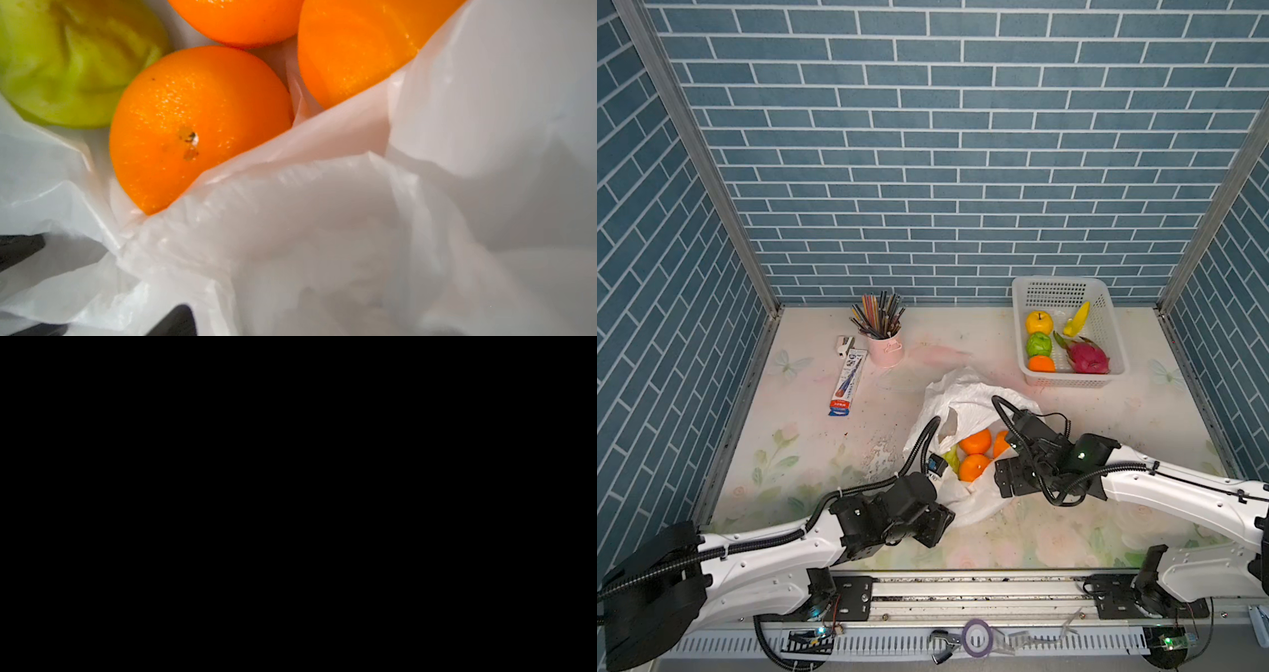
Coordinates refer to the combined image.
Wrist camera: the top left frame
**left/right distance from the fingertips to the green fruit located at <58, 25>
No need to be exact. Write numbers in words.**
Left by ten centimetres

